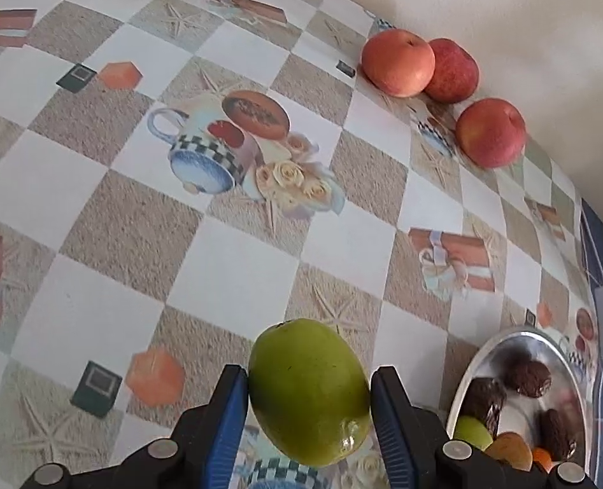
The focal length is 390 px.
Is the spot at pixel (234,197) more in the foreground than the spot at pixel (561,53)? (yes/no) Yes
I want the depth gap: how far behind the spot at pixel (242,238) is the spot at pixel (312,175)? 0.042 metres
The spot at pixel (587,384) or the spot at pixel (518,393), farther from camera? The spot at pixel (587,384)
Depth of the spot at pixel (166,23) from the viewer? 0.267 metres
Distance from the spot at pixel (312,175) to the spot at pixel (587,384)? 0.402 metres
